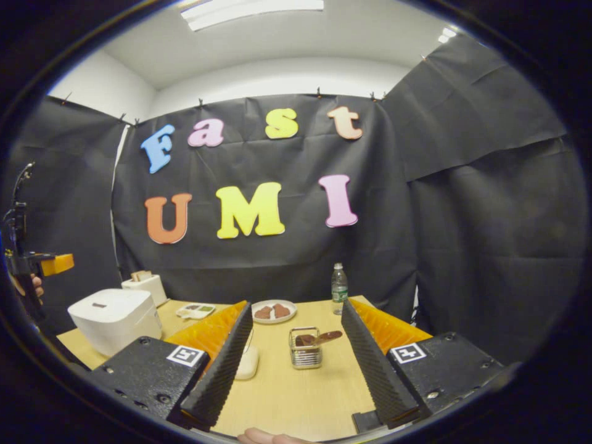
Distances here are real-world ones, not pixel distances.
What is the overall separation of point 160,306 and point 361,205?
121.1 centimetres

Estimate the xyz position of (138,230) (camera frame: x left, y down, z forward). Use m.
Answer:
(0.889, 0.052, 0.855)

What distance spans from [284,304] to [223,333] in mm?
768

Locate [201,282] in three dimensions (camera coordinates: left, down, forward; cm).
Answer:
(49.6, 36.0, 90.7)

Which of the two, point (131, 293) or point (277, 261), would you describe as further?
point (277, 261)

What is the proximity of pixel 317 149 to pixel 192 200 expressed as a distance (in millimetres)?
777

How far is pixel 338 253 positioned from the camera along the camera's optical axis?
985 mm

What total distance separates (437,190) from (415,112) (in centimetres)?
57.1

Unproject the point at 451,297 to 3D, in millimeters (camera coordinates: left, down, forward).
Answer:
(-757, 407, 664)

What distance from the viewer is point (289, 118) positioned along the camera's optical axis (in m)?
1.110

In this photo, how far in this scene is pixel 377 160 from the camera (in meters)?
1.062

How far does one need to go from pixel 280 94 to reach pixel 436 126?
1.057 metres

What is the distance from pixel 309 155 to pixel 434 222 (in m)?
0.799

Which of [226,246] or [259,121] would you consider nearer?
[226,246]

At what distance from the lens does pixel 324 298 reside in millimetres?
953

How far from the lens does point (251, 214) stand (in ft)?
3.300

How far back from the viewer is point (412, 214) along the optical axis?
3.258 feet

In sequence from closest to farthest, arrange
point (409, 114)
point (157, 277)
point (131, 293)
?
point (131, 293)
point (157, 277)
point (409, 114)

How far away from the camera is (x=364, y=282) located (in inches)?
38.15

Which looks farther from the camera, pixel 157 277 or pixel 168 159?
pixel 168 159

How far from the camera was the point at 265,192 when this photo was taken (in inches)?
40.58

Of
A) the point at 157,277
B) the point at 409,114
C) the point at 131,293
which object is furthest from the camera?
the point at 409,114

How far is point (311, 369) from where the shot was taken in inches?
13.63
